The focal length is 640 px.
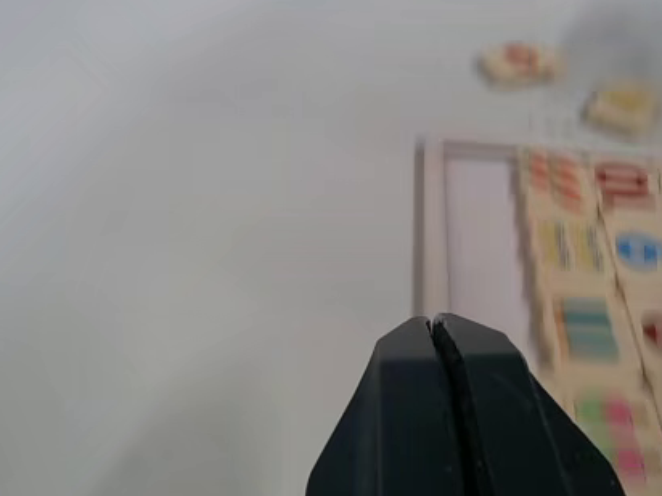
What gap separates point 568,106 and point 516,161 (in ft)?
0.186

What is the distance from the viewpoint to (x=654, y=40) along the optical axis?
13.36 inches

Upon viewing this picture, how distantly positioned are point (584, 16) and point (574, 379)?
0.855ft

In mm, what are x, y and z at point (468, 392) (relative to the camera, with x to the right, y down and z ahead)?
(16, 17, 71)

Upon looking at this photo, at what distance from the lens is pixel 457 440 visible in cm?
6.9

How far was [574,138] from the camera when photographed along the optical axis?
0.896 ft

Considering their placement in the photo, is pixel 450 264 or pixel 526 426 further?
pixel 450 264

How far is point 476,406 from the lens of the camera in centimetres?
6.9

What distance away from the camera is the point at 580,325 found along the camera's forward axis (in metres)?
0.193

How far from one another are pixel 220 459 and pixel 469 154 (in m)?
0.160

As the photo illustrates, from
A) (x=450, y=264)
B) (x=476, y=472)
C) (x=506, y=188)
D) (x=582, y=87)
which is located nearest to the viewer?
(x=476, y=472)

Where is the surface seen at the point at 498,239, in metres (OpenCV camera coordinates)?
(0.060, -0.003, 0.223)

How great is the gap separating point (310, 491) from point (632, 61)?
328 mm

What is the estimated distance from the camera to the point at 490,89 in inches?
11.83

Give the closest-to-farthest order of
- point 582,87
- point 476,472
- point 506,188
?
point 476,472
point 506,188
point 582,87

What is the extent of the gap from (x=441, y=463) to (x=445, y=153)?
0.212 meters

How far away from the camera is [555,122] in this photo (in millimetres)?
282

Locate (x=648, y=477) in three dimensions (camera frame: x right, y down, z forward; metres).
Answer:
(0.082, 0.060, 0.156)

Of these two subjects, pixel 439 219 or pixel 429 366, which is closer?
pixel 429 366

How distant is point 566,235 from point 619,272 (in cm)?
2.3

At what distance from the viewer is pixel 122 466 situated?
16.4cm

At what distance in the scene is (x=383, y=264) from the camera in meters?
0.216

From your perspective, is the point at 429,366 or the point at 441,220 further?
the point at 441,220
